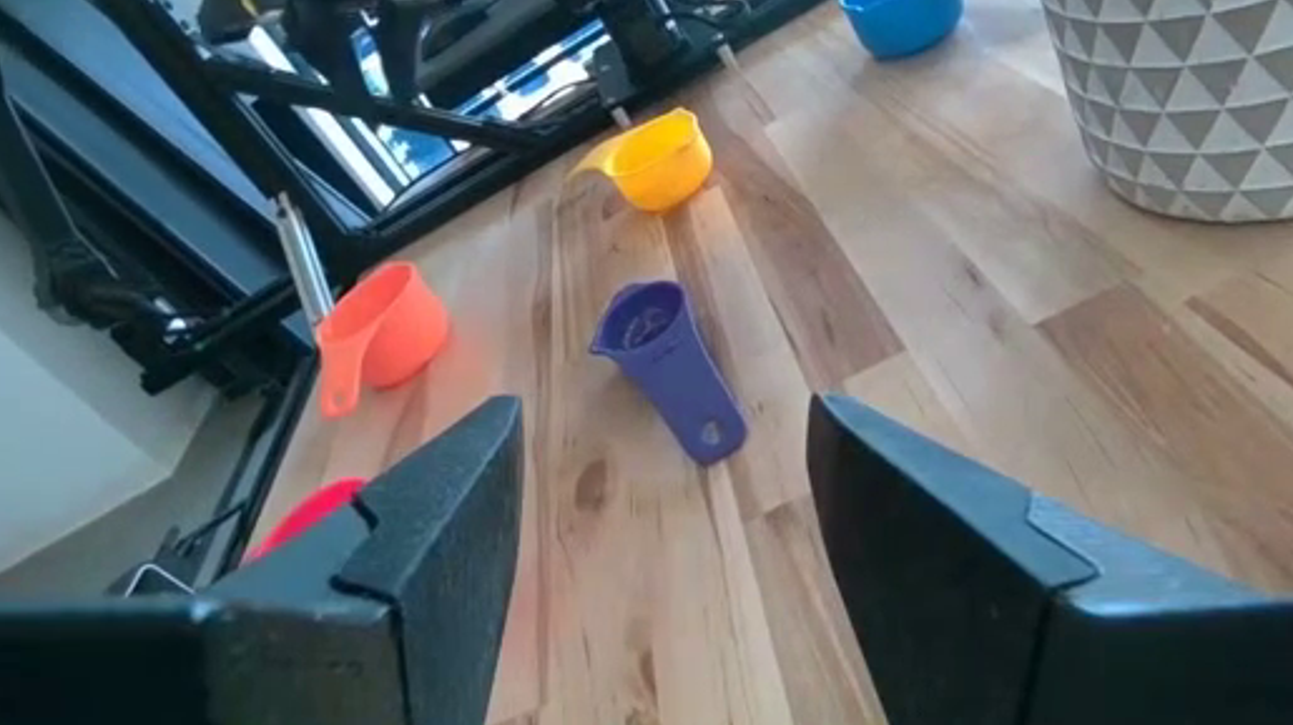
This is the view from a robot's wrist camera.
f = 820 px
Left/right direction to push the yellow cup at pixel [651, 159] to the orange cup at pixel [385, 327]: left.
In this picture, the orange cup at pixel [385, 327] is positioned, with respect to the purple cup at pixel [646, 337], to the left.
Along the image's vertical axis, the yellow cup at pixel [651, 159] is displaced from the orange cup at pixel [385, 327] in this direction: up.
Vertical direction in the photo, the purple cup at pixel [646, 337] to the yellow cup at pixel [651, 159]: up.
